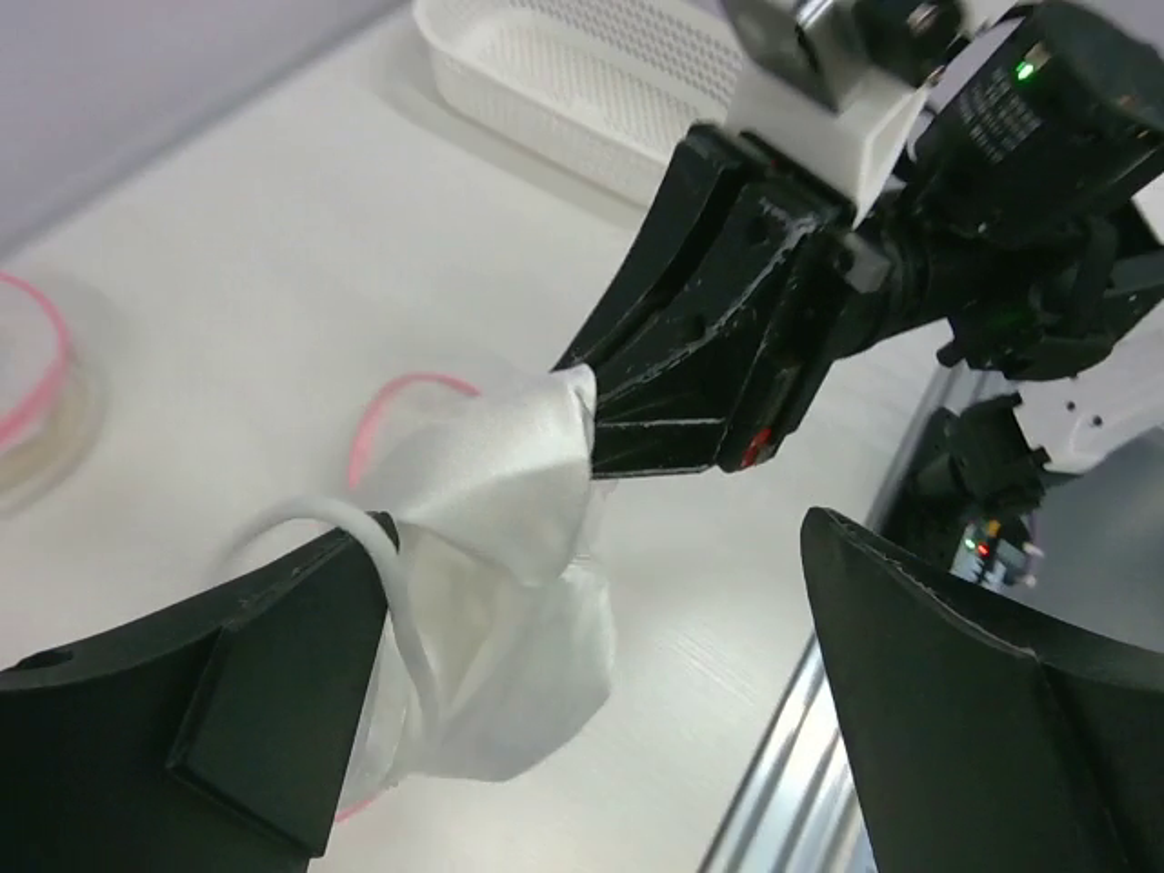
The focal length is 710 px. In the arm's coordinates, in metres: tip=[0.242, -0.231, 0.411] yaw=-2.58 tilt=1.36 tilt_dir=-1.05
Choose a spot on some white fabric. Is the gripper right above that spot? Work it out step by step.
White fabric: pixel (486, 491)
Spot straight below the gripper: (557, 596)
Gap right in the image ≈ -0.022 m
Gap up in the image ≈ 0.017 m
Image right, in the arm's axes = (cos(yaw), sin(yaw)) = (cos(-2.58), sin(-2.58)) = (-0.846, -0.533)
Image up, in the arm's axes = (-sin(yaw), cos(yaw)) = (0.533, -0.846)
Move = gap right * image right + gap up * image up = -0.022 * (-0.846, -0.533) + 0.017 * (0.533, -0.846) = (0.028, -0.003) m
Target = tip + move = (0.242, -0.231) + (0.028, -0.003) = (0.270, -0.234) m
Length of the move = sqrt(0.028^2 + (-0.003)^2) = 0.028 m
Lined up (within 0.02 m)? 0.028 >= 0.02, so no
